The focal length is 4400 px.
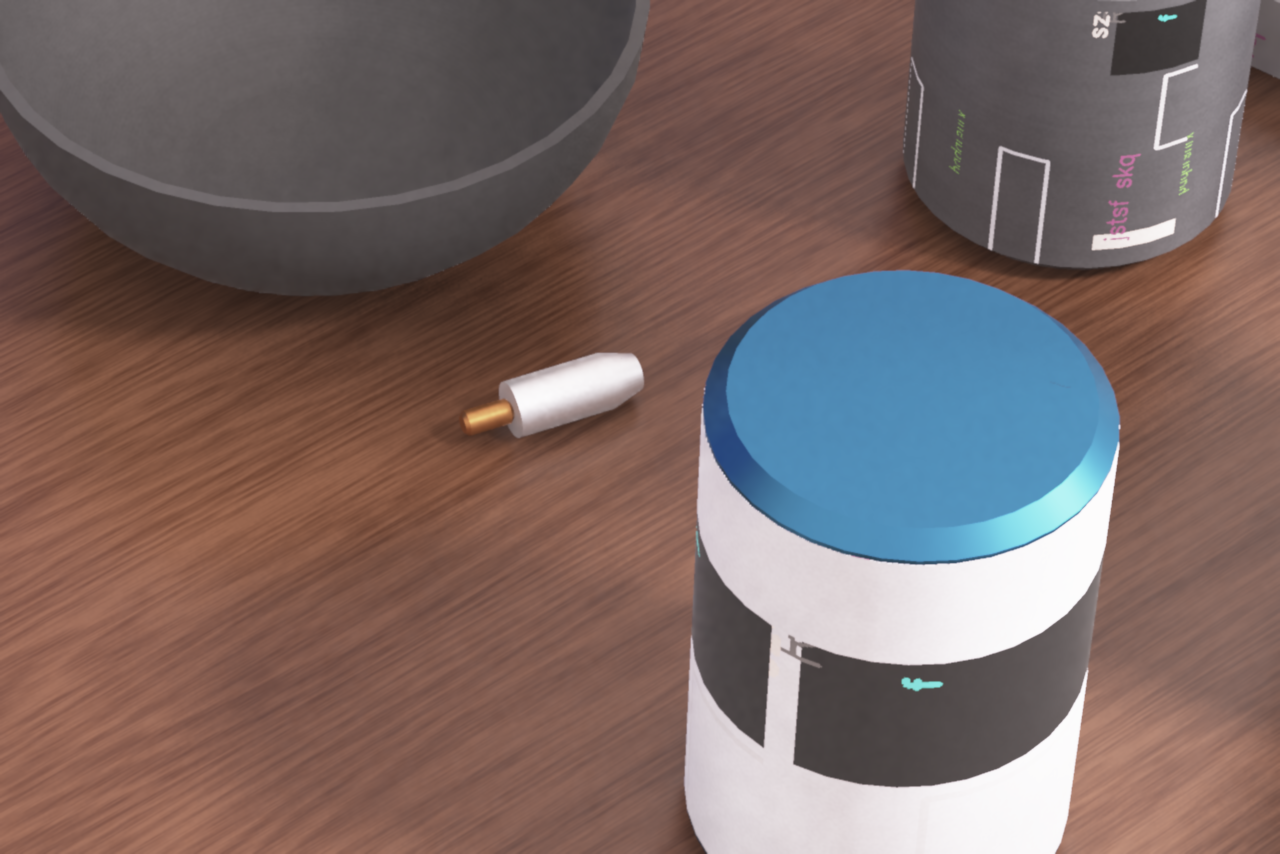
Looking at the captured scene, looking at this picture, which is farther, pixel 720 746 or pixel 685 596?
pixel 685 596

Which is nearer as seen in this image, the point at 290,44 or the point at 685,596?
the point at 685,596

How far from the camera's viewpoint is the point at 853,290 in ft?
2.615

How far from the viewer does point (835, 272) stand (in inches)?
37.99

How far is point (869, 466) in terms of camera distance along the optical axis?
2.508 feet

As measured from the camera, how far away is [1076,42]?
0.916 m

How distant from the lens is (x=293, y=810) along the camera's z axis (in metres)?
0.850

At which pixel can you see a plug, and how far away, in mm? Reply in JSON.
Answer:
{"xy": [558, 395], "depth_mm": 919}

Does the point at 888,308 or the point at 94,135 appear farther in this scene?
the point at 94,135

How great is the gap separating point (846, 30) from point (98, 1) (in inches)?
6.84

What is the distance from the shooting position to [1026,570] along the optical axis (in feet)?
2.503

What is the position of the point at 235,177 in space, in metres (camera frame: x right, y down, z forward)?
(-0.090, -0.055, 0.977)

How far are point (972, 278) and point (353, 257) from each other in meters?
0.144

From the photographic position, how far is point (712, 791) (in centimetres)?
82.5

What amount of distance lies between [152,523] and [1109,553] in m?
0.197

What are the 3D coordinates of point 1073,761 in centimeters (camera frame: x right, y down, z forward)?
(8.2, 6.3, 83.1)

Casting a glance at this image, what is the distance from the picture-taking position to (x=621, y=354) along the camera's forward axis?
92.9cm

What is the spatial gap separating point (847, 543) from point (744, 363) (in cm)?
4.5
